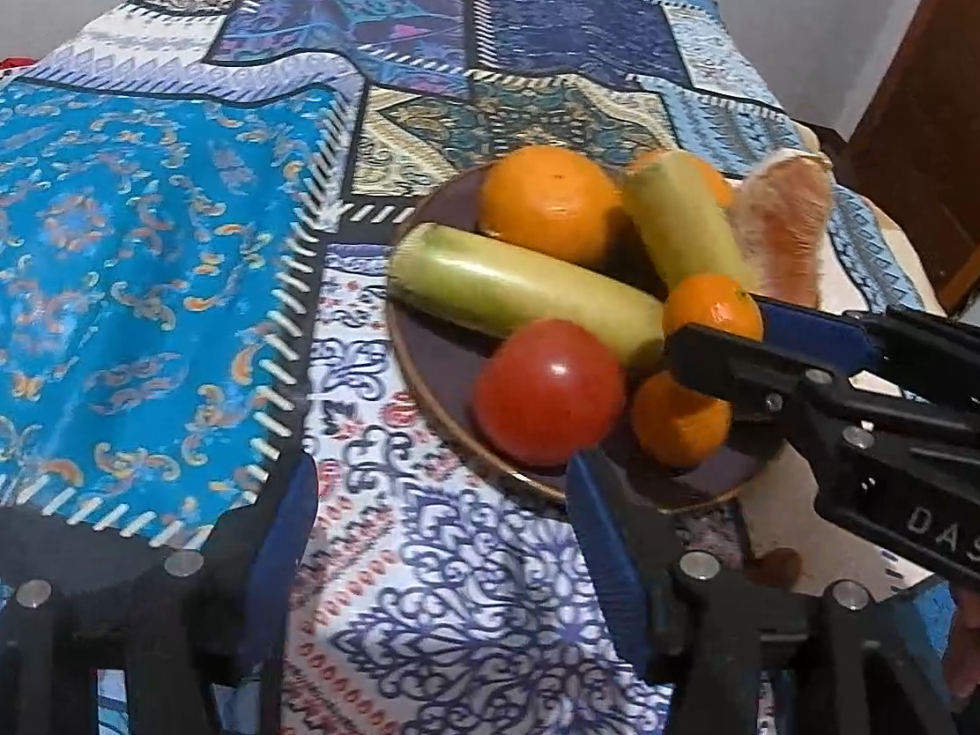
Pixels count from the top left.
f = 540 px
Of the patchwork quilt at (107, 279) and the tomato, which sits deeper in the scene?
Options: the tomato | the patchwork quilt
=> the patchwork quilt
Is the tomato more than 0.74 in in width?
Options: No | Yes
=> Yes
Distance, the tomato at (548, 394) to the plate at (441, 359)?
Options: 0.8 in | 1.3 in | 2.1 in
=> 2.1 in
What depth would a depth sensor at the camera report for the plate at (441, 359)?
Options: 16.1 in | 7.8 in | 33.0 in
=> 7.8 in
